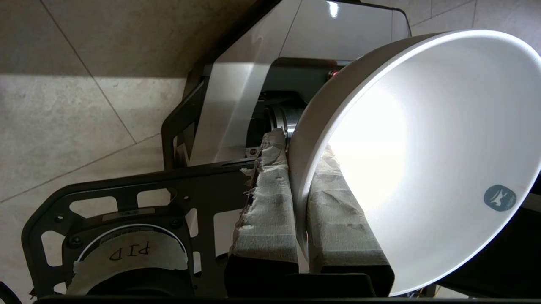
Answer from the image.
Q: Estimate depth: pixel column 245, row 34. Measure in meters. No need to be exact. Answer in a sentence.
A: Its depth is about 0.41 meters.
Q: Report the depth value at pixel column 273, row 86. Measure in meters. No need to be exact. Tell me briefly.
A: About 0.45 meters from the camera.
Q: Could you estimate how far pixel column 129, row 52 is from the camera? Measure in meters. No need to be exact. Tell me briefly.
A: Roughly 0.56 meters.
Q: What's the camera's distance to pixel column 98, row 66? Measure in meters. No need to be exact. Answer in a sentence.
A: I'd estimate 0.54 meters.
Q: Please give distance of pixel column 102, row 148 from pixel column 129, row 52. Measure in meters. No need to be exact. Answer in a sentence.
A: They're about 0.22 meters apart.
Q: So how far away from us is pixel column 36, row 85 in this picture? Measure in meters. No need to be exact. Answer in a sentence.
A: It's about 0.52 meters away.
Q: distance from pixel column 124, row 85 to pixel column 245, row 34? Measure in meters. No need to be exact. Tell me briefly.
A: Around 0.32 meters, point to point.
